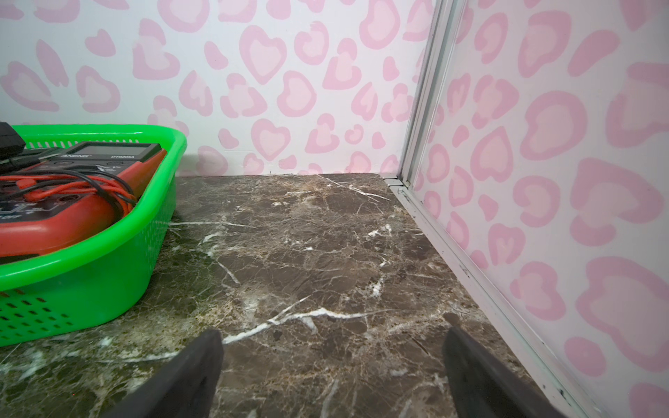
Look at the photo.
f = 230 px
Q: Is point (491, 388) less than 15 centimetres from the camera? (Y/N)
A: Y
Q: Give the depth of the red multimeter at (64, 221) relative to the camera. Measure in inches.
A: 6 inches
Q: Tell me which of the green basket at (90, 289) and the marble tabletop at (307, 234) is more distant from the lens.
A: The marble tabletop
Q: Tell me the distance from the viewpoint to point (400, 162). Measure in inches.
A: 21 inches
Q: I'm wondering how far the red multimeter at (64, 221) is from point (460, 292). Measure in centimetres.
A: 35 centimetres
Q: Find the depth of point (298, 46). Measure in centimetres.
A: 39 centimetres
